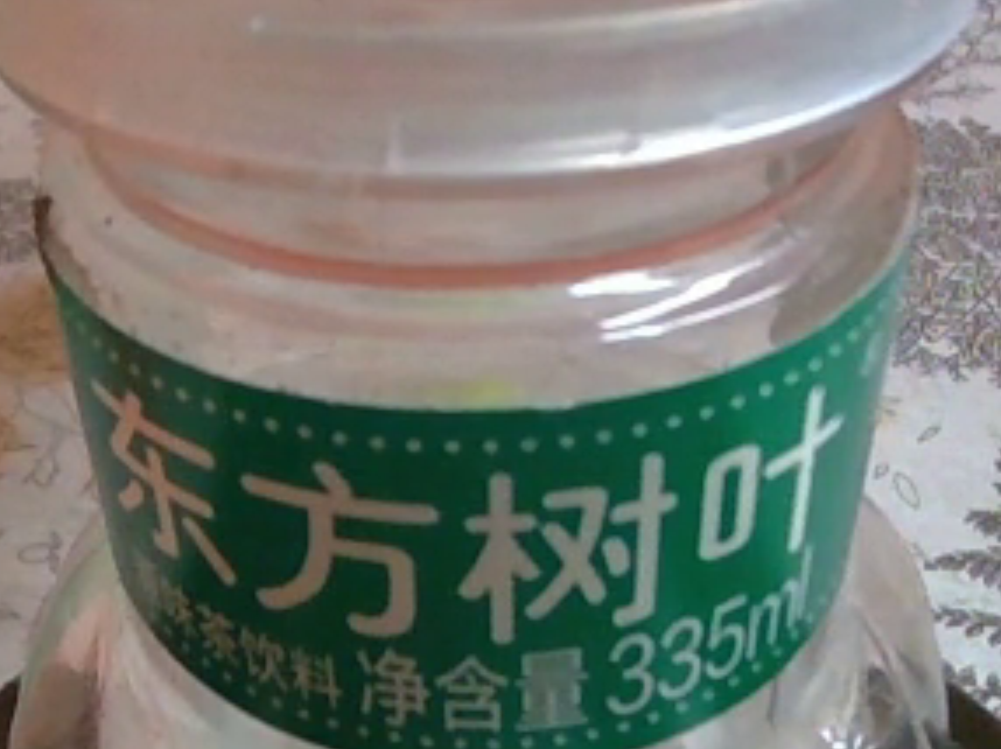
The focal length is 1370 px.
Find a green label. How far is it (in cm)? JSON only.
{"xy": [414, 586], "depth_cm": 6.2}
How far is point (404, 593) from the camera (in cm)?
6.3
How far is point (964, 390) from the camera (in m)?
0.266
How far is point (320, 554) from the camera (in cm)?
6.3
